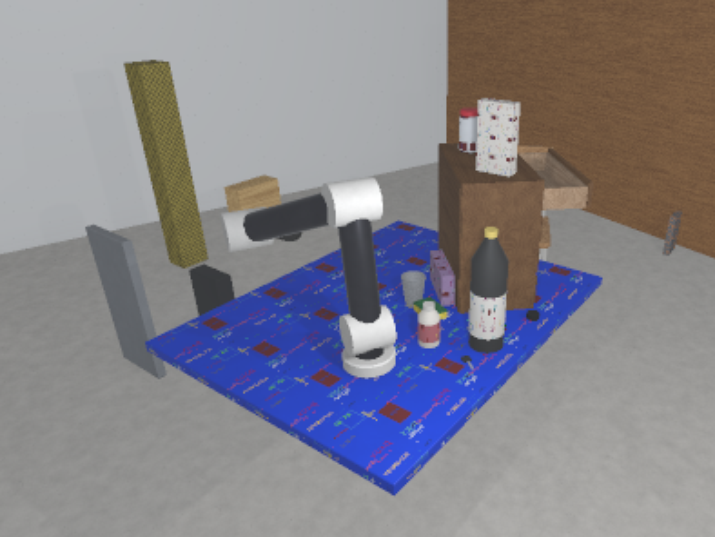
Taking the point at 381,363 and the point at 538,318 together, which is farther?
the point at 538,318

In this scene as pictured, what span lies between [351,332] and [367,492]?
3.459 feet

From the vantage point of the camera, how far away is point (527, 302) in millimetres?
1565

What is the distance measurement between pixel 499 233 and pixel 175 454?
1.629 meters

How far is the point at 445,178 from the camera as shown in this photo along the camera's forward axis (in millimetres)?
1662

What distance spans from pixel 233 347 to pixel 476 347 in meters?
0.605

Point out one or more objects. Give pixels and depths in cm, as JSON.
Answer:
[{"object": "box", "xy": [498, 136], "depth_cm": 143.0}, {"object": "bottle", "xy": [489, 294], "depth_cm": 132.7}]

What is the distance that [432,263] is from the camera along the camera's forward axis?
5.596 ft

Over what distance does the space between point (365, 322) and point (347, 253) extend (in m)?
0.163

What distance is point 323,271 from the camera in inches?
73.34

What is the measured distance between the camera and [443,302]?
161.3cm

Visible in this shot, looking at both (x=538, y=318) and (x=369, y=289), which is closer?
(x=369, y=289)

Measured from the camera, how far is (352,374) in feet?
4.449

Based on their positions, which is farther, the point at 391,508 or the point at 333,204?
the point at 391,508

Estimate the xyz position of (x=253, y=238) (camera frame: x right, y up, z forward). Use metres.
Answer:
(-0.245, 0.071, 1.446)

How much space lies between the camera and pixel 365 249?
1.270m

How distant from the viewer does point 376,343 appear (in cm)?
132.9

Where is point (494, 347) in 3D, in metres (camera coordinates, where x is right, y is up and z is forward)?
(0.334, -0.193, 1.393)
